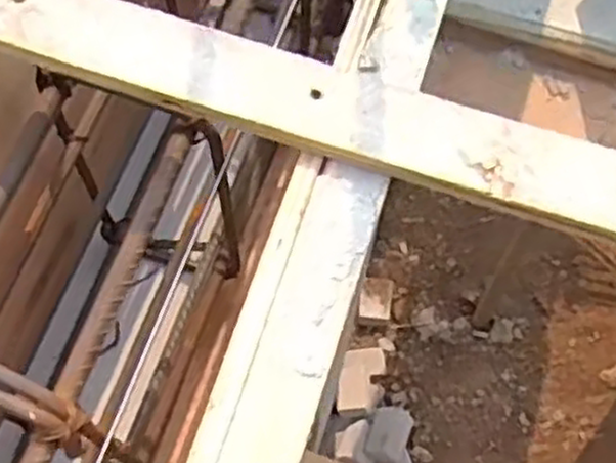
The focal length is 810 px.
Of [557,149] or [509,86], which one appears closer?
[557,149]

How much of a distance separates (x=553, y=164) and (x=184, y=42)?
175 millimetres

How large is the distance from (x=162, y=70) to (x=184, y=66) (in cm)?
1.1

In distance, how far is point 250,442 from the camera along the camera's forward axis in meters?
0.323

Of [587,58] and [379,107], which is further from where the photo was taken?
[587,58]

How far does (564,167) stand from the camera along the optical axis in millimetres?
363

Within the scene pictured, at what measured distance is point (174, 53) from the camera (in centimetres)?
37.4

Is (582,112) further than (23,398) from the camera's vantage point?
Yes

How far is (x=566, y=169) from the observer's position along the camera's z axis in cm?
36.3

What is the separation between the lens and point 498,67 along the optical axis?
1509 mm

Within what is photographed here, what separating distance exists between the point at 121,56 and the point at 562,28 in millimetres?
1288

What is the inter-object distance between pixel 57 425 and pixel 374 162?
0.609 ft

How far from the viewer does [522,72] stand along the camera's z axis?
1506 mm

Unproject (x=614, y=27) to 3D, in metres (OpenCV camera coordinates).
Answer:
(0.554, -0.370, 1.502)

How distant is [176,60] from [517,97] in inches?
48.42

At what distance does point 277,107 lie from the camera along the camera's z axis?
0.368 meters

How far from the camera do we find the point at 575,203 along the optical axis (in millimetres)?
357

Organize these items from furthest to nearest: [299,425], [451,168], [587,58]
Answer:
[587,58], [451,168], [299,425]

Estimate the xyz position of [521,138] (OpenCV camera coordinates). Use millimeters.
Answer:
(94, -41, 366)

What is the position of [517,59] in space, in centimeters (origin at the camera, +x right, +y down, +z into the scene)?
(38.1, -31.3, 150.5)

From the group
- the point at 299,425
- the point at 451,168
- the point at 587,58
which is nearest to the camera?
the point at 299,425

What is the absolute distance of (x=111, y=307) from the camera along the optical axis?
0.399m
